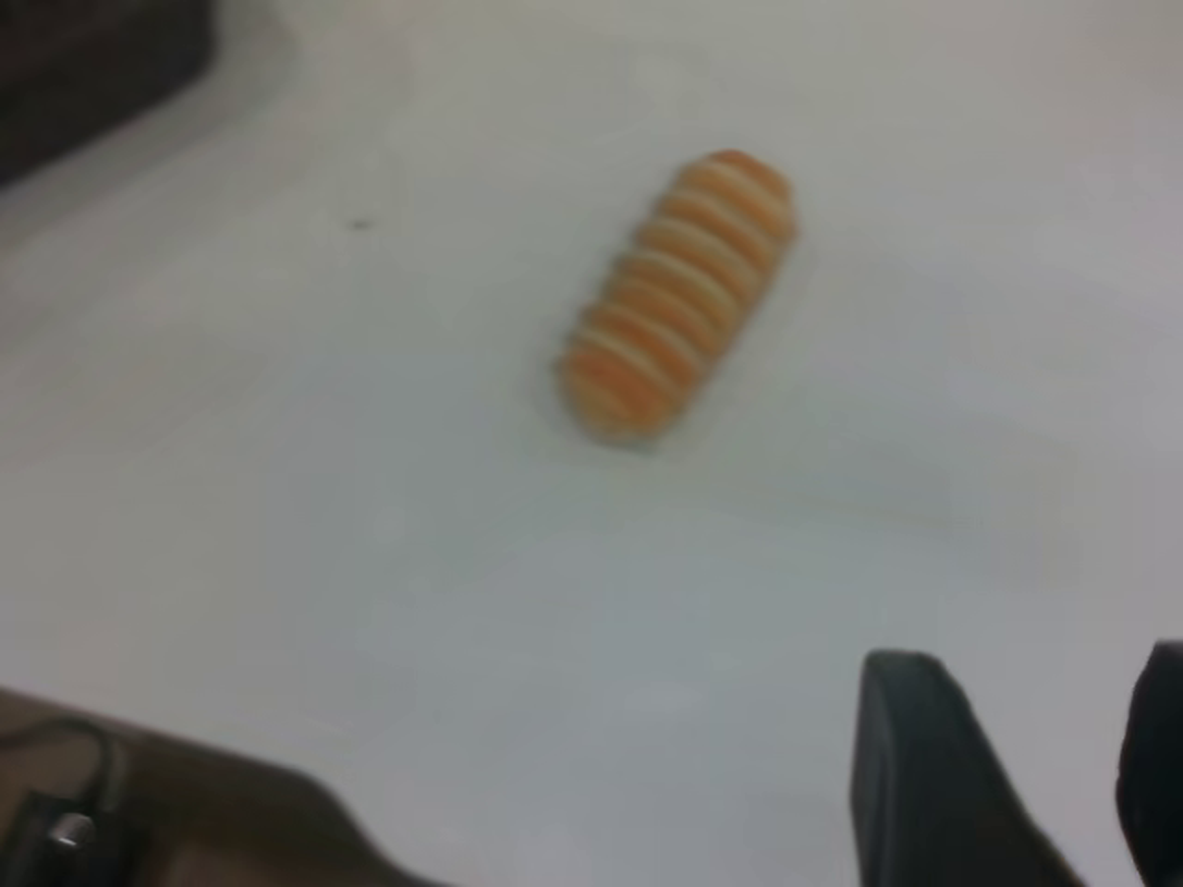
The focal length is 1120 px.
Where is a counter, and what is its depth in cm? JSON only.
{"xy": [464, 557], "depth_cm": 46.2}
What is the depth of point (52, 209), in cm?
53.4
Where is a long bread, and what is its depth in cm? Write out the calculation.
Position in the image: (679, 298)
Opposite edges: (618, 259), (737, 336)
Span in pixels = sqrt((737 - 618)^2 + (336 - 259)^2) = 142 px
Physical span ≈ 6.0 cm
Depth = focal length * physical span / span in pixels = 1120 * 6.0 / 142 = 47.3 cm
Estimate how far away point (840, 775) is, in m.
0.427
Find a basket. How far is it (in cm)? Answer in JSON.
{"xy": [93, 63], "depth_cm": 50.9}
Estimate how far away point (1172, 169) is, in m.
0.533
